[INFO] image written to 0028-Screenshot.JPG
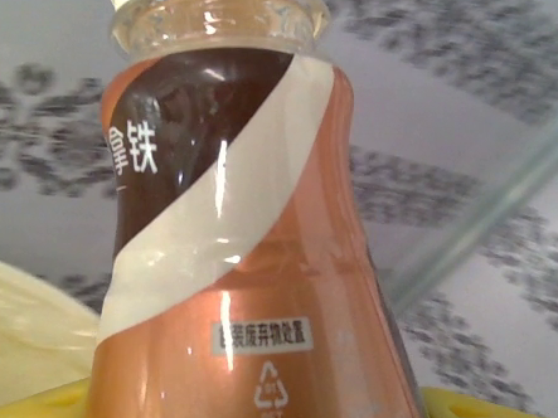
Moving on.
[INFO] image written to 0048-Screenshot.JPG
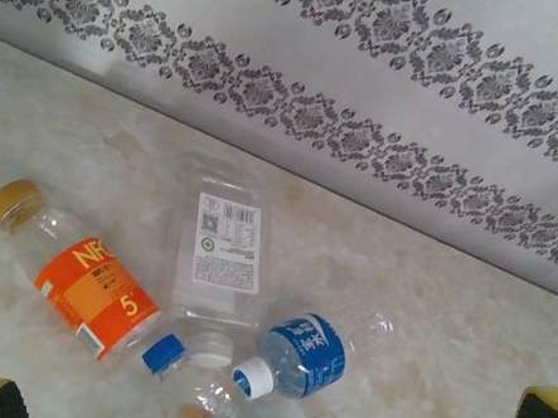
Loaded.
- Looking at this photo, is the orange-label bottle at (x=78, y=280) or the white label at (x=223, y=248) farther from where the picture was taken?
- the white label
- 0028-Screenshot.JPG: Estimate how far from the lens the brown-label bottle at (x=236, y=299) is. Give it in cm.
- 6.2 cm
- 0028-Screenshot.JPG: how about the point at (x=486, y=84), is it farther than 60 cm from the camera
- no
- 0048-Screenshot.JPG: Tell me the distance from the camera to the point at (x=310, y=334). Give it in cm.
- 41.5 cm
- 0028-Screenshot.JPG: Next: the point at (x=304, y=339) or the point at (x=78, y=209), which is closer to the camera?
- the point at (x=304, y=339)
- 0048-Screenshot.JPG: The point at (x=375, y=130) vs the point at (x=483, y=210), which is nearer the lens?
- the point at (x=375, y=130)
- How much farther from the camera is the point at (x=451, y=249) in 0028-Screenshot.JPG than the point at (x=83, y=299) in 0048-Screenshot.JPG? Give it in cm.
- 20.0 cm
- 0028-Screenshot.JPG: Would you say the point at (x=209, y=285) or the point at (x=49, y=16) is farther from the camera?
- the point at (x=49, y=16)
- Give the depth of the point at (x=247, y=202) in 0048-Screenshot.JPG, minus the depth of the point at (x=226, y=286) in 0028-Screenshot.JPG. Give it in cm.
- 39.5 cm
